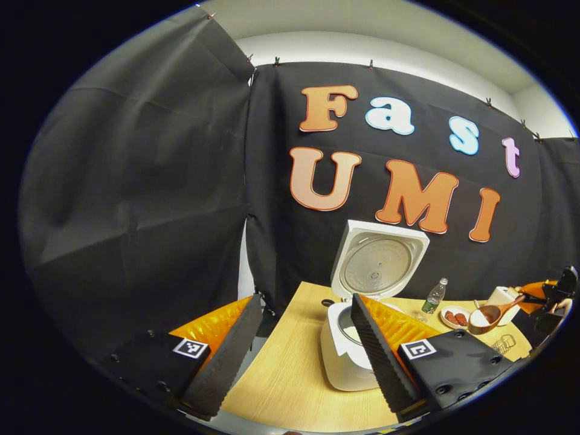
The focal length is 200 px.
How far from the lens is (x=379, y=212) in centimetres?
77.1

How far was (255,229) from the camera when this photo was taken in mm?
1029

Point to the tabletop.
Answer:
[292,380]

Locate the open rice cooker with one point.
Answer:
[350,347]

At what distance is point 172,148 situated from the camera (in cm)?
49.3

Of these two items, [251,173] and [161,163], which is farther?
[251,173]

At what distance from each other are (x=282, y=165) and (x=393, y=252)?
707mm

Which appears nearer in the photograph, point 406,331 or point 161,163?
point 406,331

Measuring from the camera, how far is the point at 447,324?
45.4 cm

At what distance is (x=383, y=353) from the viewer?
0.06 m

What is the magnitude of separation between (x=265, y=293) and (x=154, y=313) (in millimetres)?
753

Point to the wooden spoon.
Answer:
(490,315)

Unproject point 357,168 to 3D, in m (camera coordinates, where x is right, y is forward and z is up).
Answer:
(0.289, 0.778, 0.245)

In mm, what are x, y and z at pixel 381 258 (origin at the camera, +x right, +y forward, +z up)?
(230, 440, -117)

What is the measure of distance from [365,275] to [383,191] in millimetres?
465

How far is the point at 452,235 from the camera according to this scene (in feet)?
2.19

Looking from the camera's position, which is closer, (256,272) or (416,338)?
(416,338)

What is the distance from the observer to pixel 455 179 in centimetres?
62.8

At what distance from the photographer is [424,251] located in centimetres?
41.2

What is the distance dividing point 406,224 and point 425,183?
0.23m
